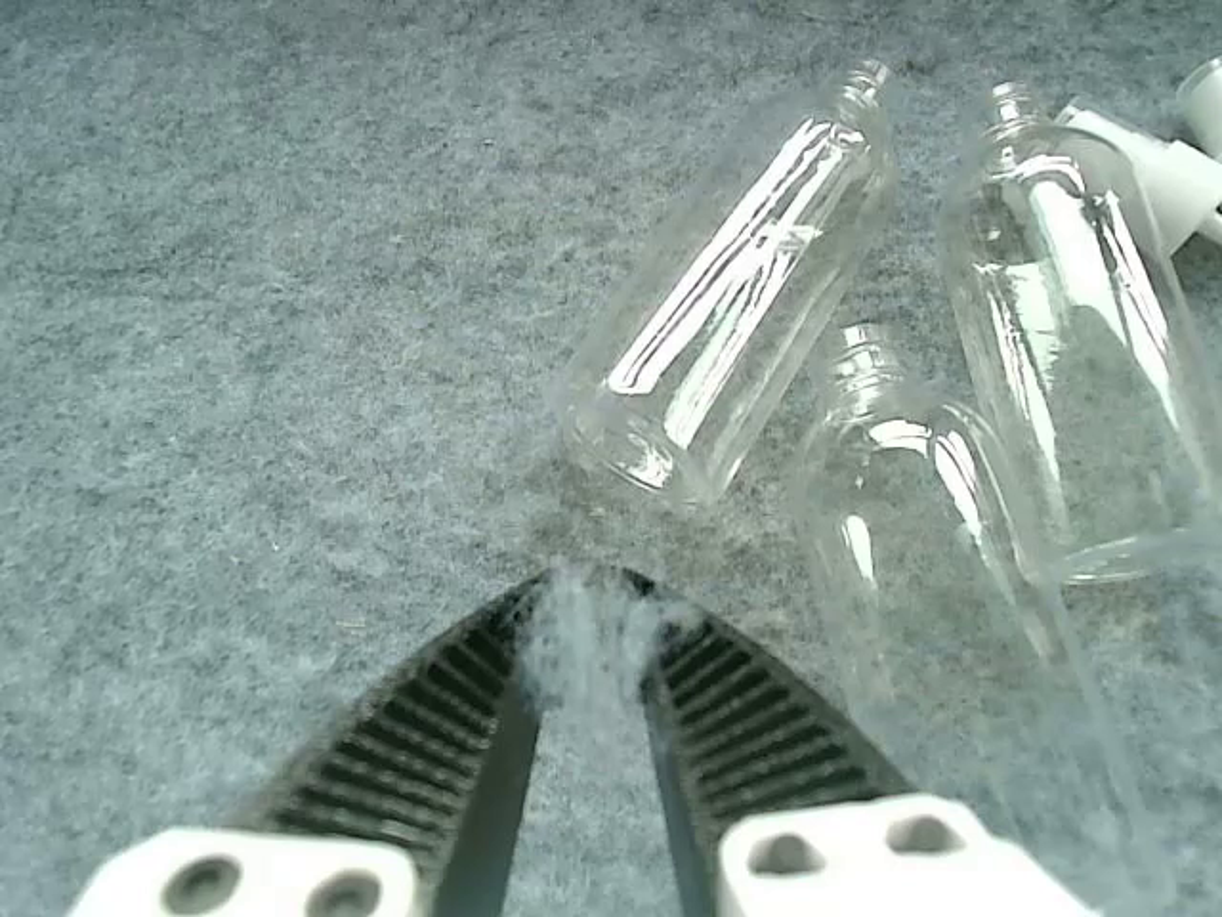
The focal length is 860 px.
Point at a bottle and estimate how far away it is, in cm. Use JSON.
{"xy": [799, 201], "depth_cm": 18.3}
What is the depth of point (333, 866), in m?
0.073
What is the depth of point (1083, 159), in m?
0.196
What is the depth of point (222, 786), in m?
0.178
